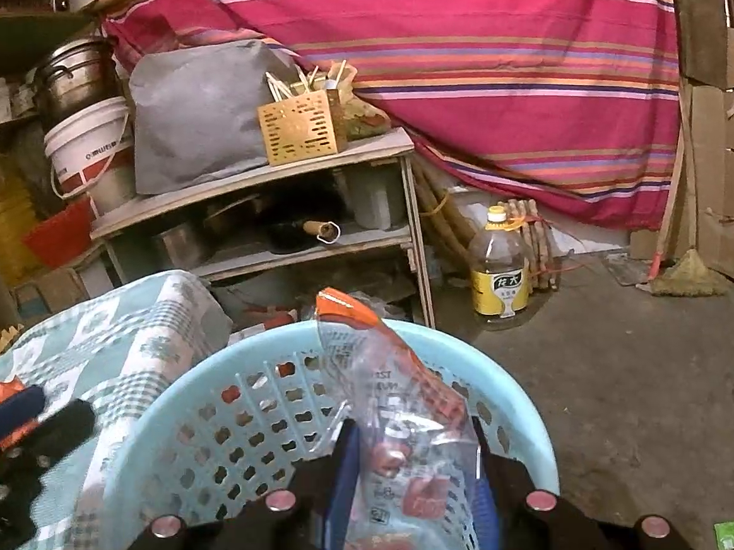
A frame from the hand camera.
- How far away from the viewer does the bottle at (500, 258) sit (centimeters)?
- 99.4cm
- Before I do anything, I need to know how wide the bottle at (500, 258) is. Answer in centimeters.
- 16.0cm
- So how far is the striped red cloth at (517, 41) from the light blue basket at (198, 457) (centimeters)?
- 114.8cm
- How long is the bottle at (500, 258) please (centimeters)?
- 33.1cm
